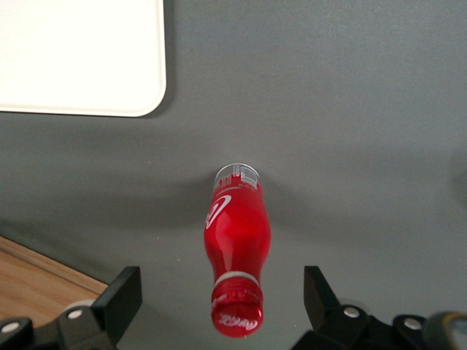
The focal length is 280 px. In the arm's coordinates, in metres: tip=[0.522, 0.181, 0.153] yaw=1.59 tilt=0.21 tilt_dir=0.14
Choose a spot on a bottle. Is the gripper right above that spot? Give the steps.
Bottle: at (237, 230)
Going straight down, the gripper lands at: (220, 241)
Gap right in the picture ≈ 0.011 m
Gap up in the picture ≈ 0.003 m
Picture right, in the arm's axes = (cos(yaw), sin(yaw)) = (cos(1.59), sin(1.59)) = (-0.019, 1.000)
Picture up, in the arm's axes = (-sin(yaw), cos(yaw)) = (-1.000, -0.019)
Move = gap right * picture right + gap up * picture up = 0.011 * (-0.019, 1.000) + 0.003 * (-1.000, -0.019) = (-0.003, 0.011) m
Target = tip + move = (0.522, 0.181) + (-0.003, 0.011) = (0.519, 0.192) m
Distance to move = sqrt((-0.003)^2 + 0.011^2) = 0.011 m
Lined up (within 0.02 m)? 0.011 < 0.02, so yes
